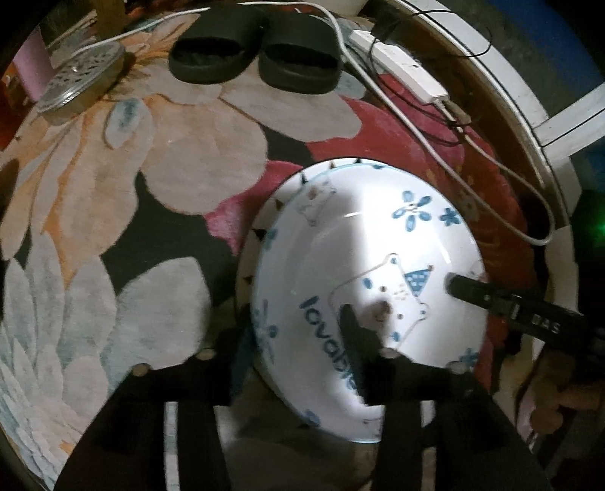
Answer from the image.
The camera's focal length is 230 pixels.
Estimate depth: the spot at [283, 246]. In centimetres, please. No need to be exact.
Approximately 13 cm.
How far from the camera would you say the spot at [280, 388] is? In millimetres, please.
Roughly 98 mm.
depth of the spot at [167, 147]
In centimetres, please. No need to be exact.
Around 16 cm.
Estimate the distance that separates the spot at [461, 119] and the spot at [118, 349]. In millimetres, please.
Just about 574 mm.
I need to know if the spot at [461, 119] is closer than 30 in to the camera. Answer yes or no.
Yes
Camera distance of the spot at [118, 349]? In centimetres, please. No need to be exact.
Roughly 12 cm.
